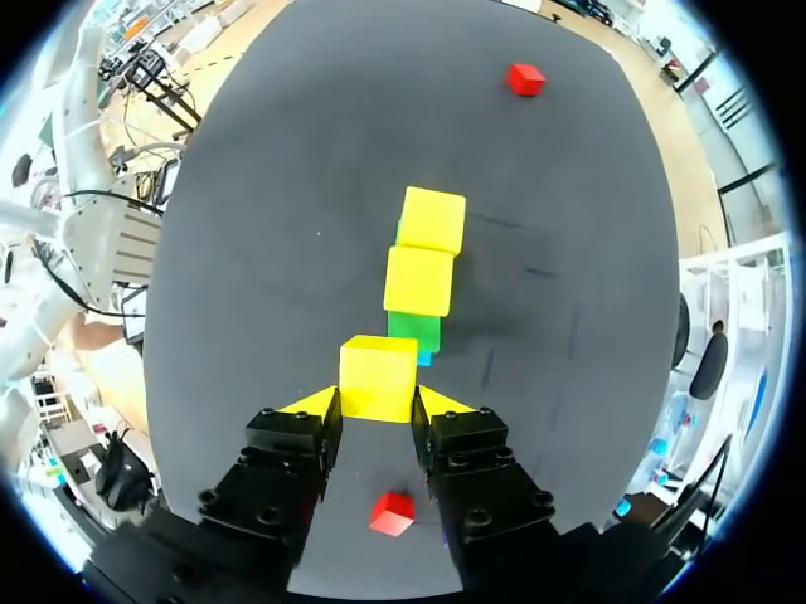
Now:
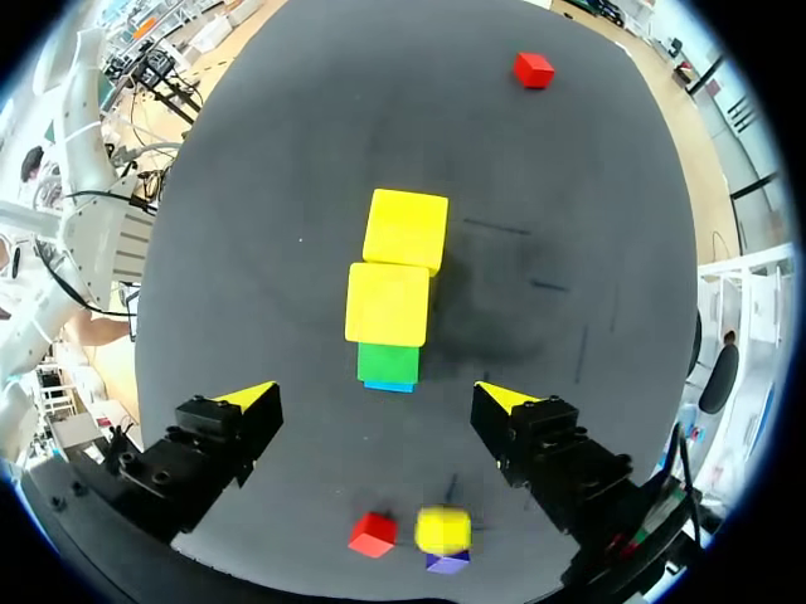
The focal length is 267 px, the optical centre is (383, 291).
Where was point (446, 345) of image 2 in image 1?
[457, 323]
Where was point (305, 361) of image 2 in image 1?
[325, 346]
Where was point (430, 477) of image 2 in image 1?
hidden
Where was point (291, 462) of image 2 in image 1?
hidden
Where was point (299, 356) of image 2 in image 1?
[319, 342]
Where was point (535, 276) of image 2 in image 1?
[530, 263]
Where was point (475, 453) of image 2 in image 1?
hidden
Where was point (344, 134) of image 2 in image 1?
[355, 135]
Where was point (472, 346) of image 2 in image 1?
[478, 326]
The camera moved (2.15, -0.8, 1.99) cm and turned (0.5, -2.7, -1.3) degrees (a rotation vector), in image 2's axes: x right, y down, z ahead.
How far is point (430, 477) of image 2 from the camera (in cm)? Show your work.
Same point in image 1: hidden, so can't triangulate
Depth ≈ 17.6 cm
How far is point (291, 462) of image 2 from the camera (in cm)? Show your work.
Same point in image 1: hidden, so can't triangulate
Depth ≈ 19.0 cm
